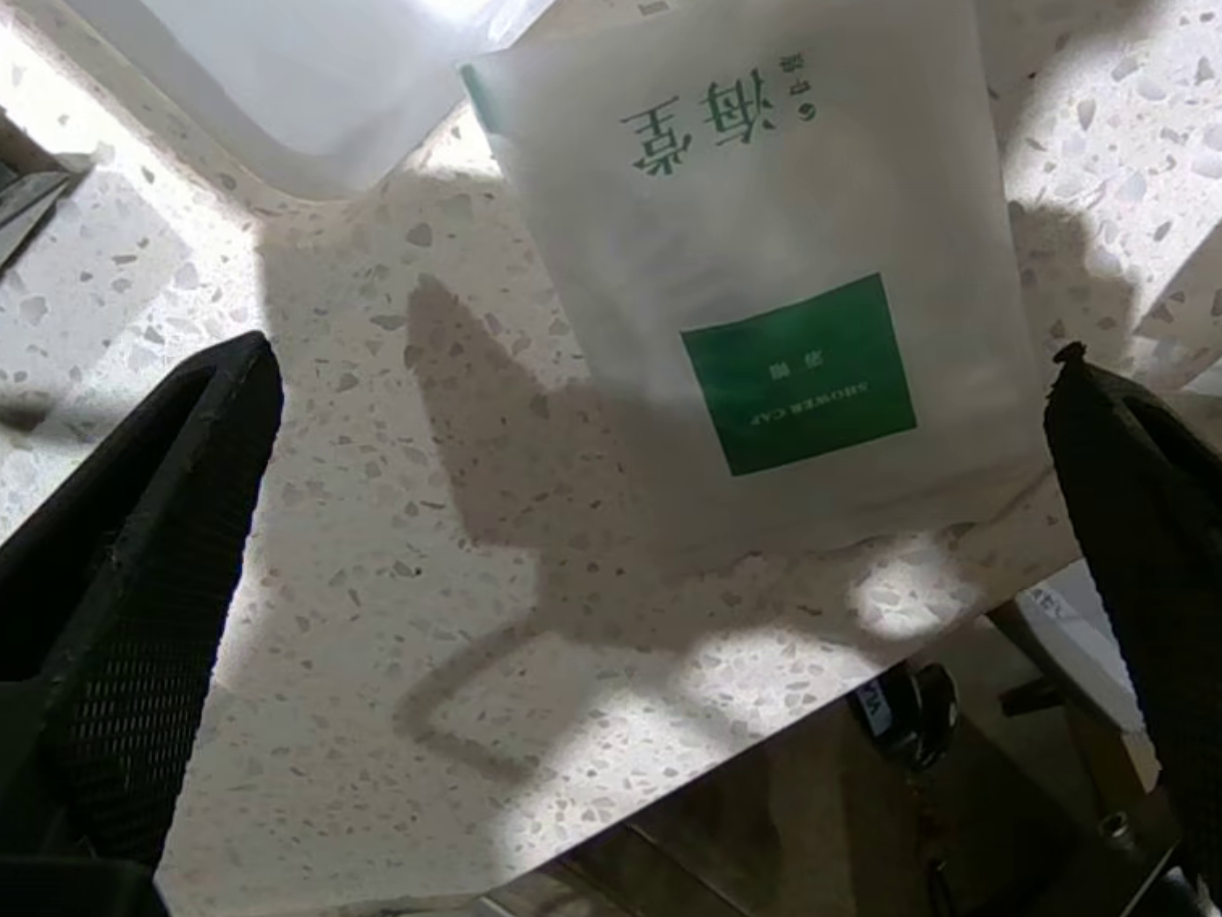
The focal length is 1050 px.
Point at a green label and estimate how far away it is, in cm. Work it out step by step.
Location: (804, 378)
Edges: (709, 408), (899, 350)
Size in the image = sqrt((899 - 709)^2 + (408 - 350)^2) = 199 px
Real size ≈ 2.9 cm
Distance = focal length * real size / size in the image = 1050 * 2.9 / 199 = 15.3 cm
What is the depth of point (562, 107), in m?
0.140
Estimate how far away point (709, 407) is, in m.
0.161
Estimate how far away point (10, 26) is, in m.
0.156
